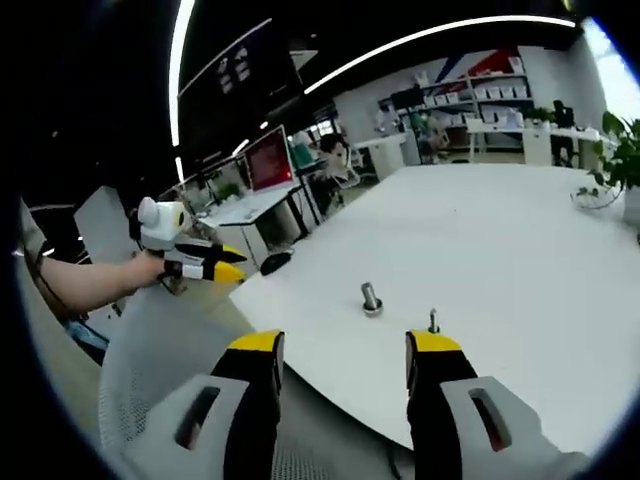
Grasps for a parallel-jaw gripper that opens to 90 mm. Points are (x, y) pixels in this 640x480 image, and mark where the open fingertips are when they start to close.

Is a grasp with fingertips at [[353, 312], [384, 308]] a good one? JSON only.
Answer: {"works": false, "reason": "misses"}

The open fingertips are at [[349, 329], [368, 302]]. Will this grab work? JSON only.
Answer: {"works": false, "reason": "finger_hits_object"}

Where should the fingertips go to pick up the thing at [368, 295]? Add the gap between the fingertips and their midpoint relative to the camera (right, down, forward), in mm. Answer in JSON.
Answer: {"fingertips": [[355, 300], [385, 296]], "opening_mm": 54, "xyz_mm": [59, 103, 357]}

